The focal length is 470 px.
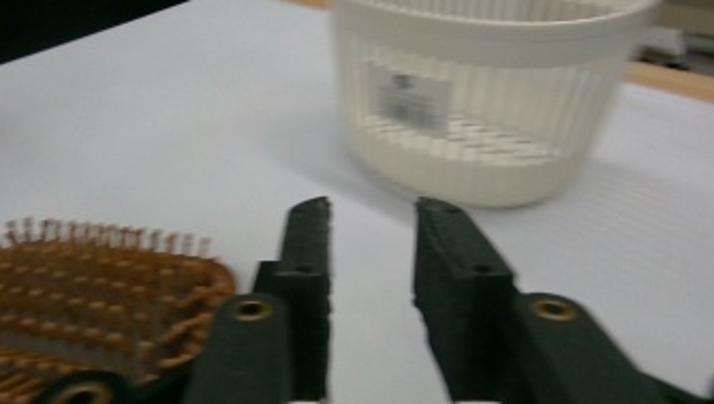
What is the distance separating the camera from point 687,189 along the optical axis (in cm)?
26.2

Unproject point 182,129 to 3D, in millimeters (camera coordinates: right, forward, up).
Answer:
(-123, 323, 51)

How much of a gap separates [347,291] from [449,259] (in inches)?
5.29

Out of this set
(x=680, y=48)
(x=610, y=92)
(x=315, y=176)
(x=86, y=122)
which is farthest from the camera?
(x=680, y=48)

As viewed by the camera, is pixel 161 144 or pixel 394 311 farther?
pixel 161 144

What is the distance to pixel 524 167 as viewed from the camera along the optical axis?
0.751 feet

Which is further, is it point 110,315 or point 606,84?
point 606,84

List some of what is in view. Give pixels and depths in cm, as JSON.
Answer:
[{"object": "hairbrush", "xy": [41, 313], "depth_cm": 17.8}, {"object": "basket", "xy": [486, 80], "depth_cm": 19.8}]

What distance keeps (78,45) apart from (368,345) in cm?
44.5

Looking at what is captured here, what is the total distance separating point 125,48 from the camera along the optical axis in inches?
17.54

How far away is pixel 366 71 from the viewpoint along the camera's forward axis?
0.756 feet

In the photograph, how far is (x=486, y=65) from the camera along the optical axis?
19.4cm

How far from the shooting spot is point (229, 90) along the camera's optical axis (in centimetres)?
36.8

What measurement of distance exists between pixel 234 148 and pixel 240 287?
0.397 ft

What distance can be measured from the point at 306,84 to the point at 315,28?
0.123 metres

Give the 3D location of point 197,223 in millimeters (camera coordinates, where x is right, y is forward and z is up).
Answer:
(-87, 248, -12)

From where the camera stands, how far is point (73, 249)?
0.202 m

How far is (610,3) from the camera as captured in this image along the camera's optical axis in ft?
0.779
